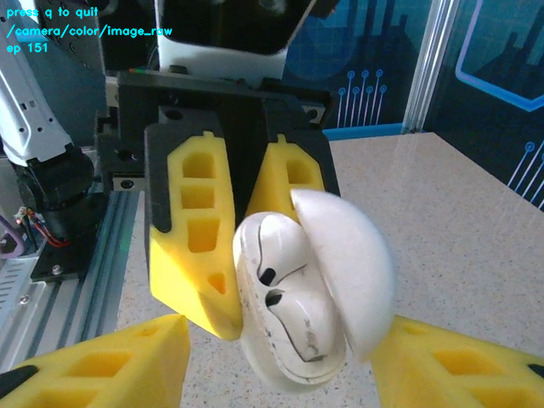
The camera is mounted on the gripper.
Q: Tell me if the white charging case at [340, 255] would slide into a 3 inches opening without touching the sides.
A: Yes
